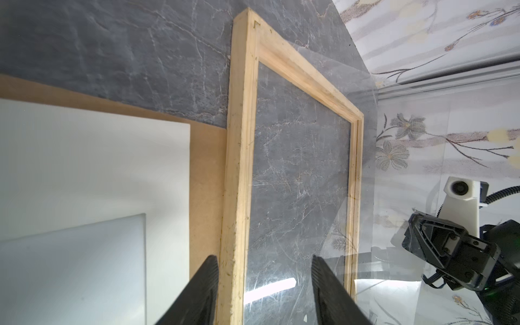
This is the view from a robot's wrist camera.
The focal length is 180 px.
side offset the brown backing board near (206, 194) ... left by 43 millimetres
the brown backing board near (206, 194) depth ... 137 millimetres
